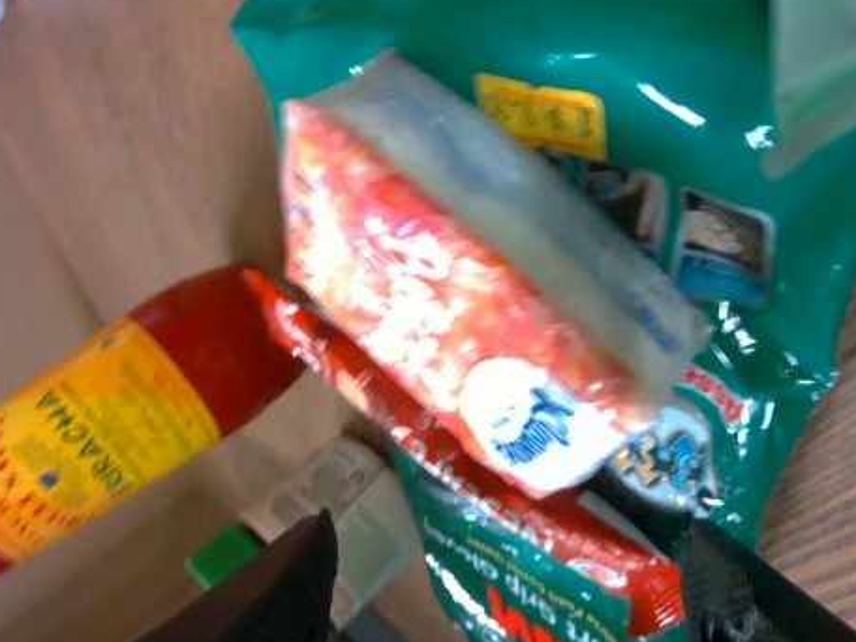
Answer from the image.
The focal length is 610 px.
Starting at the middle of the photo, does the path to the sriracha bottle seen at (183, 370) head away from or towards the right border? Away from
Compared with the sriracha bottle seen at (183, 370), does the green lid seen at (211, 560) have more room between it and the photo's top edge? Yes
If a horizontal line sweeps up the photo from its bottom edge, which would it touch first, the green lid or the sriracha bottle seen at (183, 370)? The green lid
